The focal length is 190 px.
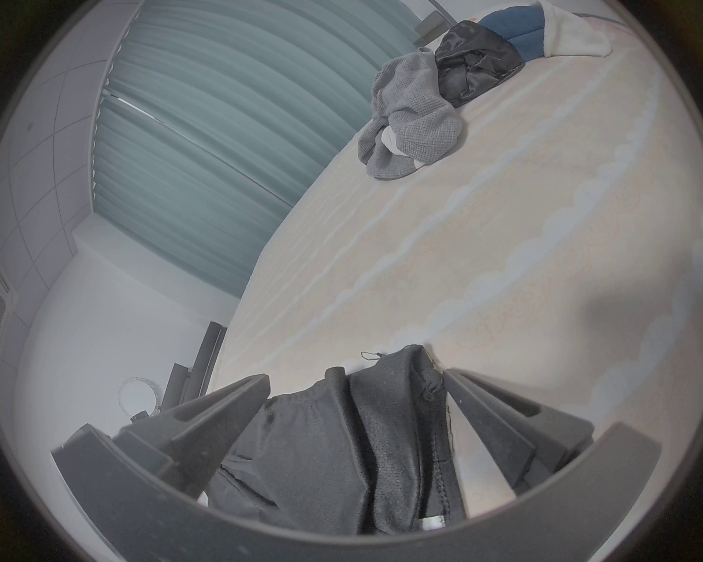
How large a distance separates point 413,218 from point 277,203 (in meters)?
1.598

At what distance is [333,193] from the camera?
1.550ft

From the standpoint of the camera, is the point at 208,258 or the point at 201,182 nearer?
the point at 201,182

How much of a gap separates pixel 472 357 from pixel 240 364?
0.526 m

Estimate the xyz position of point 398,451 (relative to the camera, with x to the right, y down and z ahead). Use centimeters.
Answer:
(2.5, 8.9, 7.7)

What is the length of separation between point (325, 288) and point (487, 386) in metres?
0.199

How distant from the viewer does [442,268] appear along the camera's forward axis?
12.1 cm

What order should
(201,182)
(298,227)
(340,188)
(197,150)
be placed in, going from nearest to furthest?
(340,188)
(298,227)
(197,150)
(201,182)

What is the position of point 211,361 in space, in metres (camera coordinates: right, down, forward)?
(-1.566, 0.898, 1.725)

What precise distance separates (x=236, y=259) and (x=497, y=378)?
7.666ft

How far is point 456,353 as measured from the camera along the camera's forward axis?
0.294ft

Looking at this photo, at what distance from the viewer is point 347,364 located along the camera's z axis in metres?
0.146

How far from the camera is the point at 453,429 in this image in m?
0.070

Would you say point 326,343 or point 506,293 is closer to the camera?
point 506,293

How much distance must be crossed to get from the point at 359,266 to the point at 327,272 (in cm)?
6.9

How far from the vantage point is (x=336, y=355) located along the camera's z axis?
16.1cm

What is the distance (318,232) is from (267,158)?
130.3 centimetres

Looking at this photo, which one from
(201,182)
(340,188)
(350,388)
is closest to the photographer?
(350,388)

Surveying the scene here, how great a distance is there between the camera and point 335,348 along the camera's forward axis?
0.168 m

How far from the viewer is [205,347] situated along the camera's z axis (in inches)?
69.98

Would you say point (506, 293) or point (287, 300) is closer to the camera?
point (506, 293)

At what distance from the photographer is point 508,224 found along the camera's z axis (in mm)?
95

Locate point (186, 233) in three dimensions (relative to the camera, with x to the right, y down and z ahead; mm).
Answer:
(-1779, -521, 1609)
